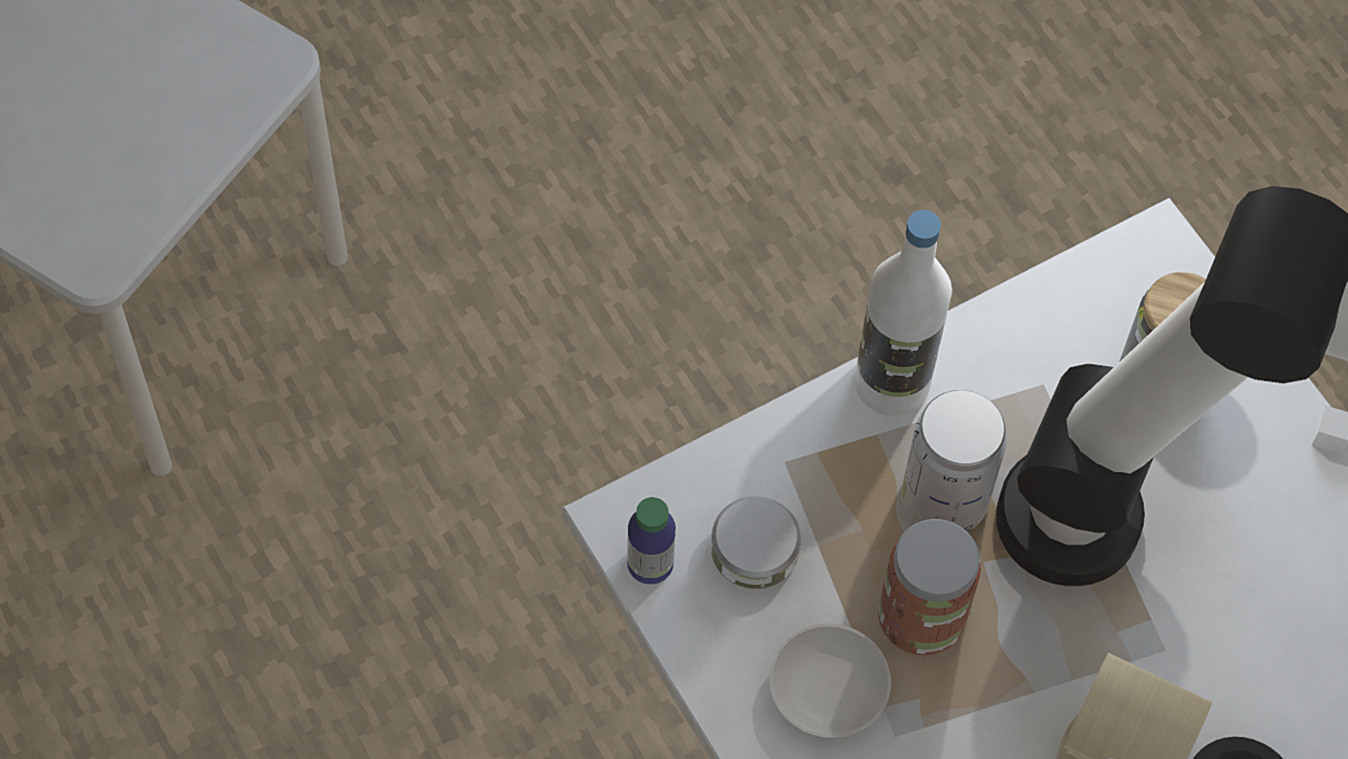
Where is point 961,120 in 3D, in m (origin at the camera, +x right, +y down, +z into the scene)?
(0.402, -0.361, 3.776)

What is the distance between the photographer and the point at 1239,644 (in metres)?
2.563

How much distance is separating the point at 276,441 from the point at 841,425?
3.582ft

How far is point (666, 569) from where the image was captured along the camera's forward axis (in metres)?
2.562

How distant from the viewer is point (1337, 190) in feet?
12.258

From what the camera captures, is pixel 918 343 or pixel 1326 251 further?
pixel 918 343

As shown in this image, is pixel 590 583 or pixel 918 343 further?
pixel 590 583

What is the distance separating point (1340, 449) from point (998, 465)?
38.0 centimetres

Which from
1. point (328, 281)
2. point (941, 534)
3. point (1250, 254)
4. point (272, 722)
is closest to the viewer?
point (1250, 254)

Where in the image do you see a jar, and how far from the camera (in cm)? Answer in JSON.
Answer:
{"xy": [954, 459], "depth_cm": 247.6}

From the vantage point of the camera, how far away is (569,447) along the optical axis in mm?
3522

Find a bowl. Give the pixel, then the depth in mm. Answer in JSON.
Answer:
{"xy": [830, 680], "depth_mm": 2531}

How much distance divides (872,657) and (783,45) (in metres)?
1.492

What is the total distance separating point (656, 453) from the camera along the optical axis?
3521 mm

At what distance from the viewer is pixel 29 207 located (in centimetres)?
313.7

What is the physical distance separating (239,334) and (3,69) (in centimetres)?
52.7

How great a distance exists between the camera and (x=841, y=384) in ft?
8.807

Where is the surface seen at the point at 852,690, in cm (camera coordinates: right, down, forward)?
(16.7, 29.1, 252.7)

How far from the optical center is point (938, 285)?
2492 millimetres
